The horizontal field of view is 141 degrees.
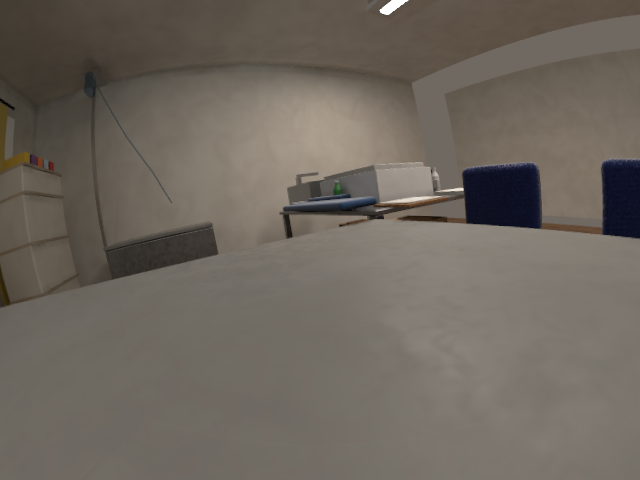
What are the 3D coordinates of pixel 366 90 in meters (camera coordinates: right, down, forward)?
(0.830, -2.667, 4.080)

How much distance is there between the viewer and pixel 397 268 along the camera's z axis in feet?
1.186

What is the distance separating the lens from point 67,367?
0.158 m

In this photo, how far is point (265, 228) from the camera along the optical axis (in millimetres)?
3533

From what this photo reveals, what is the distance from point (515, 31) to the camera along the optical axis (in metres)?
2.111

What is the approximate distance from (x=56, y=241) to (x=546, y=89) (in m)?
7.449

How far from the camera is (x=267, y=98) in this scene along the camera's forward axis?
3336 mm

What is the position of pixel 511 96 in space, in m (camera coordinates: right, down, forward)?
(3.936, -2.950, 3.765)

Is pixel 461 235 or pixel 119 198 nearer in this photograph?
pixel 461 235

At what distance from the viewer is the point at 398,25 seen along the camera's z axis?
2.476m

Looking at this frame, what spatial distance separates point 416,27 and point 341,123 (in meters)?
1.951

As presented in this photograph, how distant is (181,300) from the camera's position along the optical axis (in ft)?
1.149

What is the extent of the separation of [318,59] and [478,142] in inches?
155.45

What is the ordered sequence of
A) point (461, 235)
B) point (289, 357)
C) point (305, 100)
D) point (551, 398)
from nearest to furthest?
point (551, 398)
point (289, 357)
point (461, 235)
point (305, 100)

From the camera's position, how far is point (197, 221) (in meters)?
3.103

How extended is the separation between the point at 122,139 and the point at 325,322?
12.052 ft

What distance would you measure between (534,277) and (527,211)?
3.224 ft

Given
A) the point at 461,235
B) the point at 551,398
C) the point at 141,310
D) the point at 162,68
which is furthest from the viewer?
the point at 162,68

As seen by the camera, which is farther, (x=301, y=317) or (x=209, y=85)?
(x=209, y=85)

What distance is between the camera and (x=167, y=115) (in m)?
2.746

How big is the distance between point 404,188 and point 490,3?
9.318 ft

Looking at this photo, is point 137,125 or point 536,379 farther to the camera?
point 137,125

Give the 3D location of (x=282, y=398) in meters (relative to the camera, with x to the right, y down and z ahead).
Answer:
(-0.024, 0.101, 0.143)
